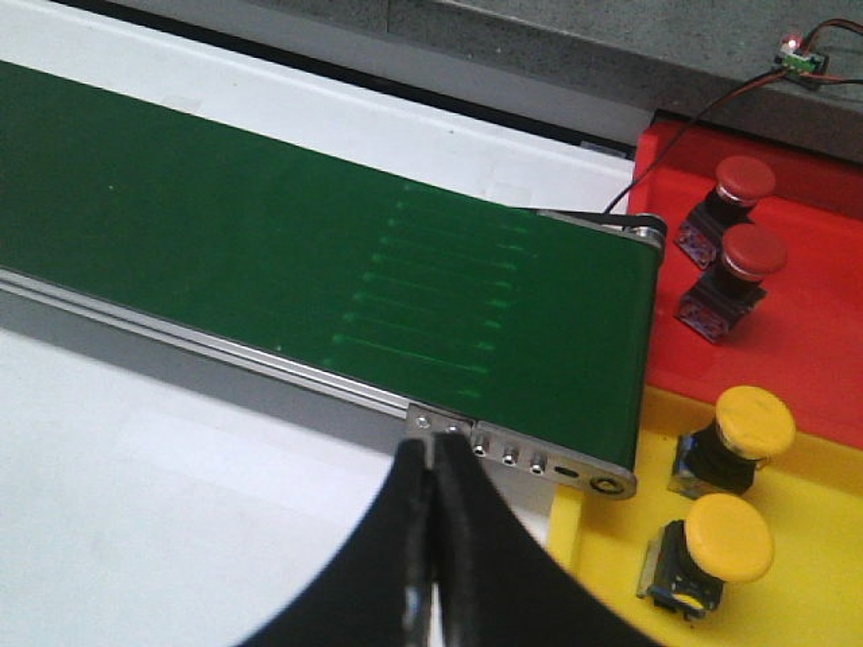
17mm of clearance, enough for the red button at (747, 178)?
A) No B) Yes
A) No
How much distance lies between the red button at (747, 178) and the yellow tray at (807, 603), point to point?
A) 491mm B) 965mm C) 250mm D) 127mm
C) 250mm
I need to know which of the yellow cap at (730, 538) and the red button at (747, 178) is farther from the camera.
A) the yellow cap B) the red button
B) the red button
